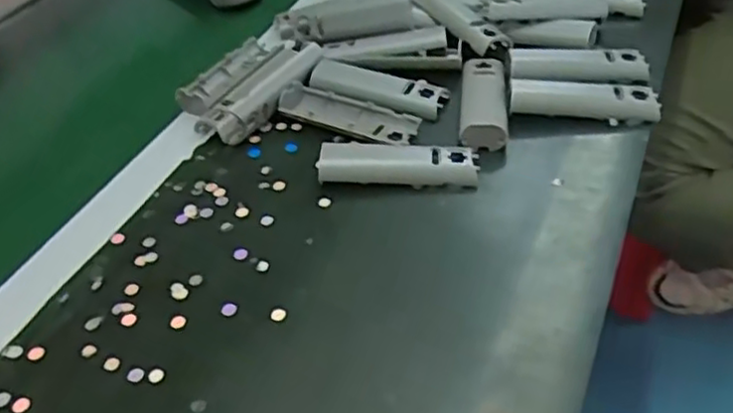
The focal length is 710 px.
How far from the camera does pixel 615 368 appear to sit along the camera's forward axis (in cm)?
133.7

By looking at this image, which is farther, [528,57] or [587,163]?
[528,57]

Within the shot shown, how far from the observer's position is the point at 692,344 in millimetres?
1291

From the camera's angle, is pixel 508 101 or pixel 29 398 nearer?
pixel 29 398

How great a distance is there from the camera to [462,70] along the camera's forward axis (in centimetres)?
56.7

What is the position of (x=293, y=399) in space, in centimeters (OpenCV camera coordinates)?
(-3.6, 9.6, 35.3)

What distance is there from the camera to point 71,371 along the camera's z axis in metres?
0.381

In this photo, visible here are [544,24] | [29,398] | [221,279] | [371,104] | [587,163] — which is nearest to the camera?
[29,398]

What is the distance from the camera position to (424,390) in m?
0.352

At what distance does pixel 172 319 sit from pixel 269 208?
0.101m

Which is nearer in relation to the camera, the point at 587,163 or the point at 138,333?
the point at 138,333

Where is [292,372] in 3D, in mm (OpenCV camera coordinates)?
(-38, 86, 365)

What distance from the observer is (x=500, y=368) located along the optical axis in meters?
0.362

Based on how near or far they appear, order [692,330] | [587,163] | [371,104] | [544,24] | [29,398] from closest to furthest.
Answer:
1. [29,398]
2. [587,163]
3. [371,104]
4. [544,24]
5. [692,330]

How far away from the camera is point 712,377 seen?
130.3 centimetres

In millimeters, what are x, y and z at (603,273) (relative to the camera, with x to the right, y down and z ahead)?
(134, 38, 402)

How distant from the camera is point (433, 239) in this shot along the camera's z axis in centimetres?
42.5

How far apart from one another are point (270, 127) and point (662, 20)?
0.356 meters

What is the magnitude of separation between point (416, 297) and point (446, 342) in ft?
0.111

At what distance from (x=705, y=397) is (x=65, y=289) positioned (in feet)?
4.088

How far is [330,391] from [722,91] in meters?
0.749

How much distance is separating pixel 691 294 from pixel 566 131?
2.646 feet

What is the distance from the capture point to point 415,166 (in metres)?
0.467
